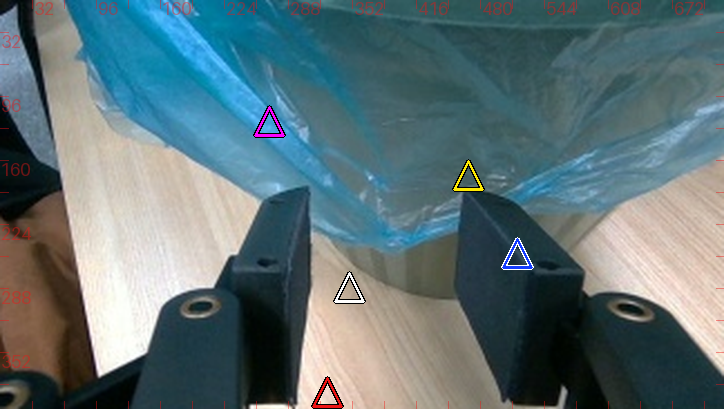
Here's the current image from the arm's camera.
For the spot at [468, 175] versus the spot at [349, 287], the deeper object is the spot at [349, 287].
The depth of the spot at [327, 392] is 228 millimetres.
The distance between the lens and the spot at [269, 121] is 107 millimetres.
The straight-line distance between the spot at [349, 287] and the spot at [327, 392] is 54 millimetres.
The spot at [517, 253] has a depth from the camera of 79 millimetres.
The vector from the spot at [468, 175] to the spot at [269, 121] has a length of 48 millimetres.
